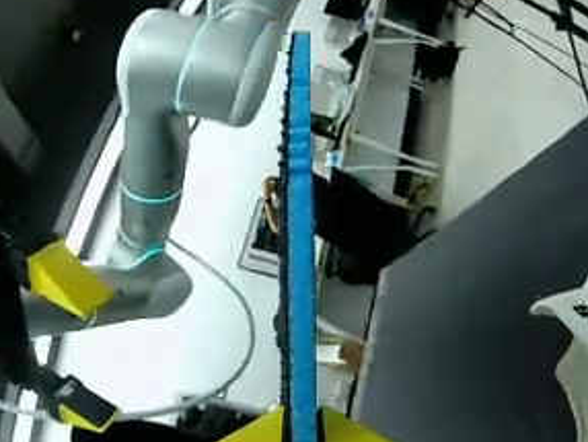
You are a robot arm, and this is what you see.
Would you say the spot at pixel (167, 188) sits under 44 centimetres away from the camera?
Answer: no
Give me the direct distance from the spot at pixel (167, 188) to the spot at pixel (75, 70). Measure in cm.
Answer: approx 349.8 centimetres
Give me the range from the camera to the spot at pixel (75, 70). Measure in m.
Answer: The spot at pixel (75, 70) sits about 3.341 metres away.
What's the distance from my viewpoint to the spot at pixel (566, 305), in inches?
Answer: It's 8.1 inches away.
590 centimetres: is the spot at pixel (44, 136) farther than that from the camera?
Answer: no
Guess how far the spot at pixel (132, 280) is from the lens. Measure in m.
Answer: Somewhere near 0.657 metres.
